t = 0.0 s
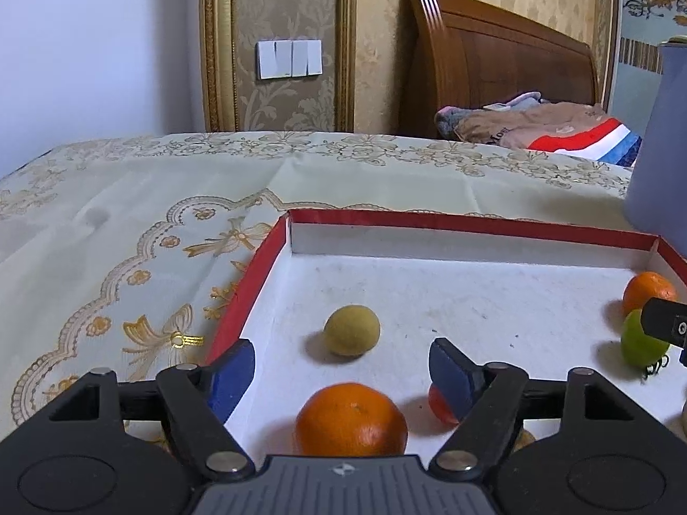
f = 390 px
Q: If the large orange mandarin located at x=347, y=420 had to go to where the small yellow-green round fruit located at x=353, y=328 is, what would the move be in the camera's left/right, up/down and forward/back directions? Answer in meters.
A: right 0.004, then up 0.022, then forward 0.063
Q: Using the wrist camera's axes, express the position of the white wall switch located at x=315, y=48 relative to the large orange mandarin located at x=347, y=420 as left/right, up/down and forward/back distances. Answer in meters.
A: left 0.066, then up 0.555, then forward 0.738
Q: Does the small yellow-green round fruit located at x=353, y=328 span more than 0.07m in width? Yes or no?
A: no
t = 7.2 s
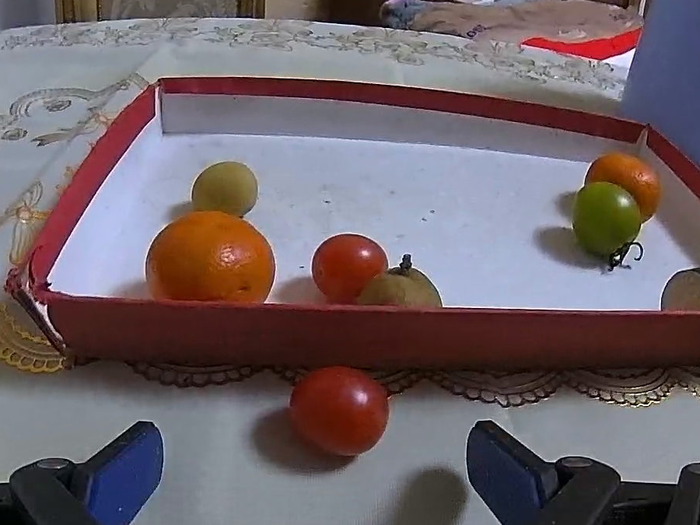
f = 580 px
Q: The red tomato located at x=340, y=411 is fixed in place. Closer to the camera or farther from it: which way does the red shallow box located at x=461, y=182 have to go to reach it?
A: closer
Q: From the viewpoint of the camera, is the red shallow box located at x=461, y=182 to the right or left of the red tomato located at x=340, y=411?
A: right
